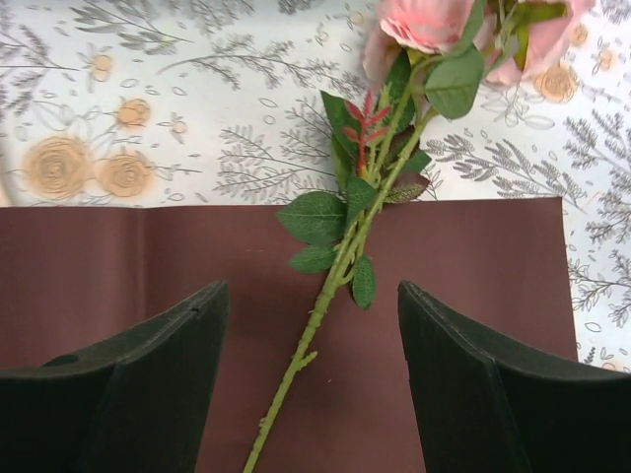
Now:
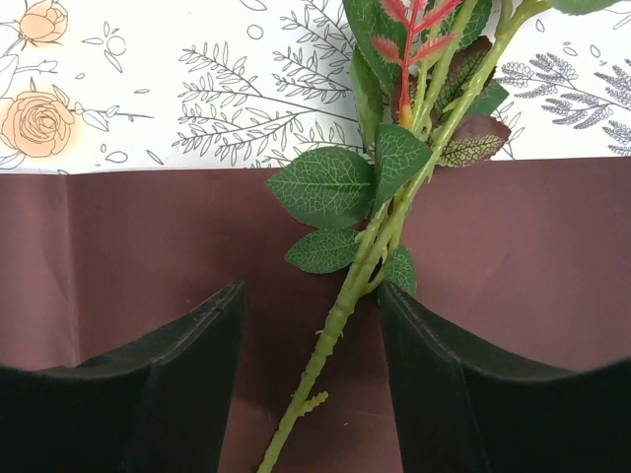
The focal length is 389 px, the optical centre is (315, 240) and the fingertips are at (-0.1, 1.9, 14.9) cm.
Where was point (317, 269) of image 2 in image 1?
[309, 270]
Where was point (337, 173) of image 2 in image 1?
[322, 208]
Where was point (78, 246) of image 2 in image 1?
[146, 256]
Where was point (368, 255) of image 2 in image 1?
[342, 259]
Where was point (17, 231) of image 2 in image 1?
[105, 245]
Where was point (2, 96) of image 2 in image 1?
[102, 157]
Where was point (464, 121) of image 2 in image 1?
[400, 175]
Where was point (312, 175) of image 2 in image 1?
[305, 210]
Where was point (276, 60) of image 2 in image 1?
[282, 137]
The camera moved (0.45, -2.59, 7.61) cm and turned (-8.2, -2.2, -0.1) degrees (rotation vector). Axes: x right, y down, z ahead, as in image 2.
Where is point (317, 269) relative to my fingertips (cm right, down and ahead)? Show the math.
Same point in image 1: (309, 270)
Lens distortion: small
Corrected for the turn = (309, 270) rotated by (8.2, 2.2, 0.1) degrees = (324, 214)
Disparity in y = 214 - 269 = -55 px
Pixels from centre = 214 - 240 = -26 px
Depth = (focal length * move down - pixels from centre * move ahead) / disparity = (389 * (-2.59) - (-26) * 7.61) / (-55) = (-1007.51 - (-197.86)) / (-55) = -809.65 / (-55) = 14.7 cm
Right of the camera = (x - centre x) * depth / focal length = (317 - 315) * 14.7 / 389 = 0.1 cm
Down from the camera = (y - centre y) * depth / focal length = (269 - 240) * 14.7 / 389 = 1.1 cm
Offset = (right, down, depth) - fingertips = (0.1, 1.1, 14.7) - (-0.1, 1.9, 14.9) = (0.2, -0.8, -0.2) cm
Would closing now pinch that exact spot? maybe
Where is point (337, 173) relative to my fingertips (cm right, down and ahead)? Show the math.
Same point in image 1: (322, 208)
Lens distortion: small
Corrected for the turn = (322, 208) rotated by (8.2, 2.2, 0.1) degrees = (337, 151)
Disparity in y = 151 - 173 = -22 px
Pixels from centre = 151 - 240 = -89 px
Depth = (focal length * move down - pixels from centre * move ahead) / disparity = (389 * (-2.59) - (-89) * 7.61) / (-22) = (-1007.51 - (-677.29)) / (-22) = -330.22 / (-22) = 15.0 cm
Right of the camera = (x - centre x) * depth / focal length = (337 - 315) * 15.0 / 389 = 0.8 cm
Down from the camera = (y - centre y) * depth / focal length = (173 - 240) * 15.0 / 389 = -2.6 cm
Offset = (right, down, depth) - fingertips = (0.8, -2.6, 15.0) - (-0.1, 1.9, 14.9) = (0.9, -4.5, 0.1) cm
Would closing now pinch that exact spot? no
